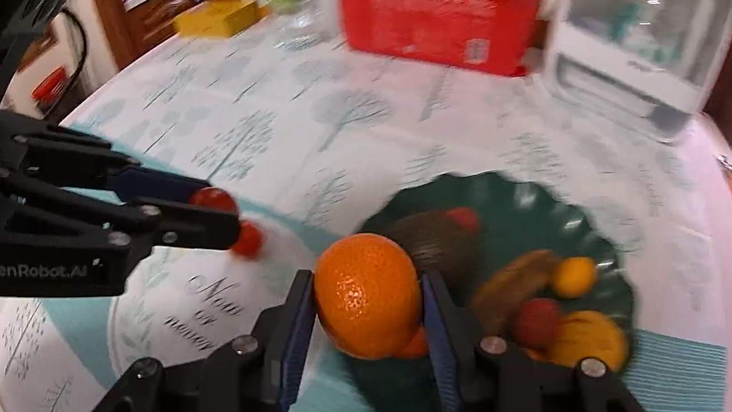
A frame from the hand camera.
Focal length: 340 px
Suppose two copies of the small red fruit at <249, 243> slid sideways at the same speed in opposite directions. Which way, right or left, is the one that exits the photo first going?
left
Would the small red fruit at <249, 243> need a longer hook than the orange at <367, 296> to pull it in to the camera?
yes
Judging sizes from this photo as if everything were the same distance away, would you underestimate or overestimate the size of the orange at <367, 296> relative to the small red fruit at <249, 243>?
overestimate
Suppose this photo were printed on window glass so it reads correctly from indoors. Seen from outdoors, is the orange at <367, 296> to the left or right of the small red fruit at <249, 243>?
left
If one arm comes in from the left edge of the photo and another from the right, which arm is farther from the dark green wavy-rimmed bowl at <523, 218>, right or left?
left
